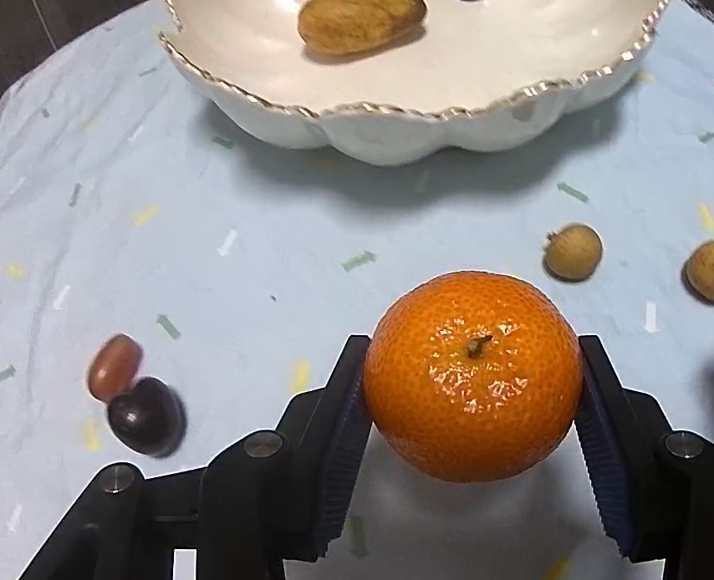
What depth does the camera see the dark plum-like fruit at 146,416 at (metres)?
about 0.178 meters
What depth does the camera see the large orange mandarin at 472,374 at (metres)?
about 0.092 meters
What depth does the camera see the reddish date at 115,366 at (metres)?
about 0.200 meters
What depth does the camera see the white scalloped bowl at 563,84 at (metres)?
about 0.163 meters
What depth does the camera see the brown kiwi at 362,19 at (metres)?
about 0.261 meters
